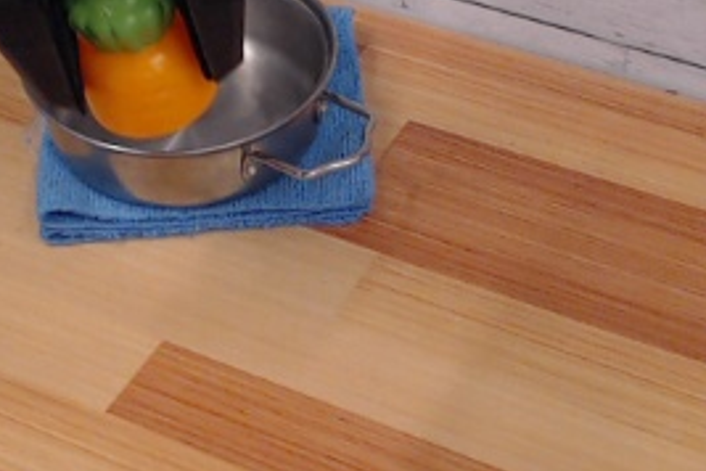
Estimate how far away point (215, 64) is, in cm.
42.3
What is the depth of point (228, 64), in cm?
42.4
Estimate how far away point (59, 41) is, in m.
0.414
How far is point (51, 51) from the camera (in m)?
0.405
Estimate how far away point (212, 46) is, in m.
0.416
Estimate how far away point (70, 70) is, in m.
0.422
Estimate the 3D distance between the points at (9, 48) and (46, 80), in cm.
1.7
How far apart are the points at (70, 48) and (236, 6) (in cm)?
5.5
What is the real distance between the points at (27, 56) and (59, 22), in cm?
2.1
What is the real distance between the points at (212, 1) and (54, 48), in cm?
4.2
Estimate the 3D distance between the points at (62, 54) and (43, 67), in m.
0.007
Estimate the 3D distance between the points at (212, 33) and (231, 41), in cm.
0.6
